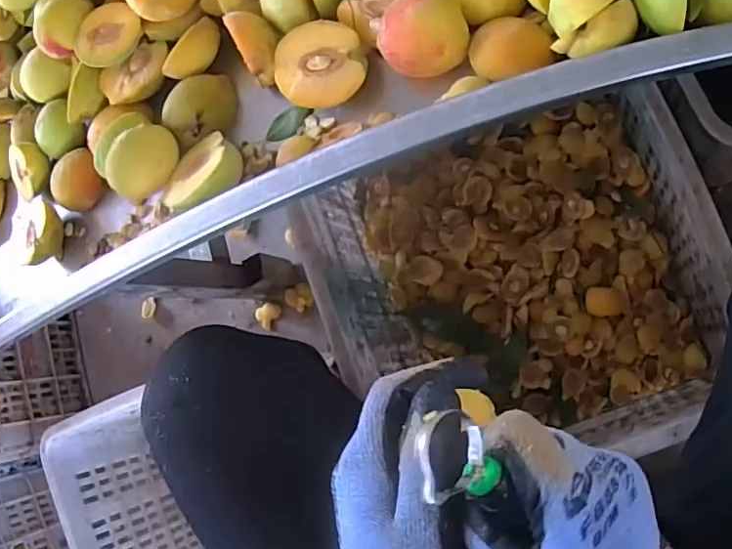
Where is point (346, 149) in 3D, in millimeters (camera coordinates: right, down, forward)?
(-12, -78, 369)

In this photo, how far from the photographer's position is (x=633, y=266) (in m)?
0.626

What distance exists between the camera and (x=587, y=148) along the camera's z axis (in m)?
0.613

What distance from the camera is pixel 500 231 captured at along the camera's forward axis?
66.5cm

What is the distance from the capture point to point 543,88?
33.0 centimetres

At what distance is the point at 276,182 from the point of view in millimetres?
382

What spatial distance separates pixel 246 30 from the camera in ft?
1.316

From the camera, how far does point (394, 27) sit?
369 mm

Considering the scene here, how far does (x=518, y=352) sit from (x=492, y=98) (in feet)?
1.279

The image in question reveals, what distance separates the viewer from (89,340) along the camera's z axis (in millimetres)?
1025

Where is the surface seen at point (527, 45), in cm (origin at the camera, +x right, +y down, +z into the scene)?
(10.0, -15.1, 35.7)

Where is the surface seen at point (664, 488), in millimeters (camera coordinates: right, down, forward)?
(211, 143, 365)

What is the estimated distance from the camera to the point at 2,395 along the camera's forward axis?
0.837 metres
